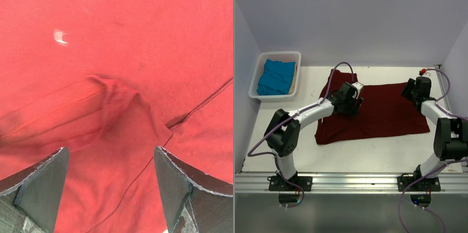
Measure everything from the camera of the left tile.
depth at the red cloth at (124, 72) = 21 cm
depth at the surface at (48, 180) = 11 cm
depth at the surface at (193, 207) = 7 cm
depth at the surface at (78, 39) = 20 cm
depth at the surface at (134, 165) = 22 cm
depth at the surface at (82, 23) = 20 cm
